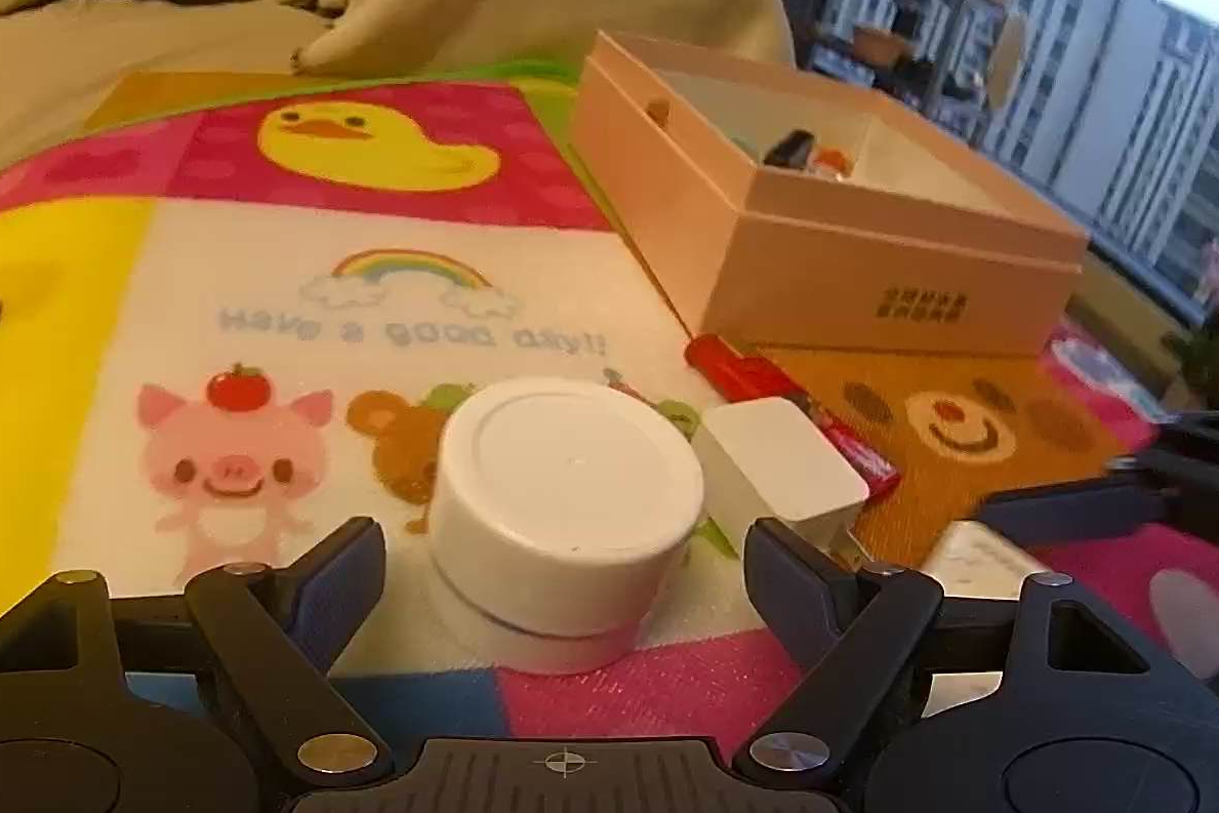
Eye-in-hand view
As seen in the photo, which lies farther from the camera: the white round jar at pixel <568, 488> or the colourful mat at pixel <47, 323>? The colourful mat is the more distant one.
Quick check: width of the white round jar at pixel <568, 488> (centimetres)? Looks like 4.9 cm.
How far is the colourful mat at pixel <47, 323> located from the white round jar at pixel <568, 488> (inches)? It comes to 6.7 in.
